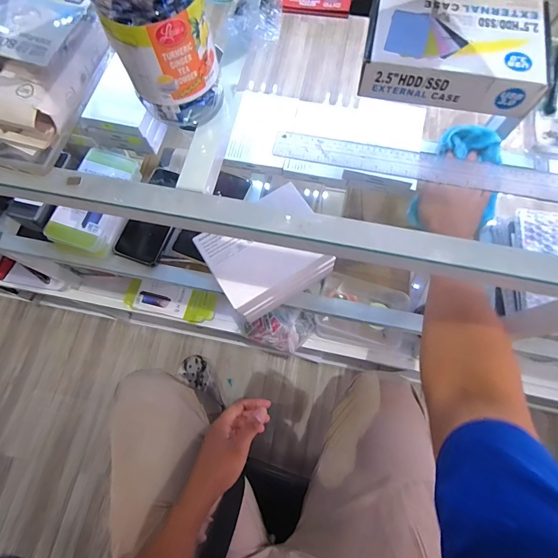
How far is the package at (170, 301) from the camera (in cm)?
74.9
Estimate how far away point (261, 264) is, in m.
0.415
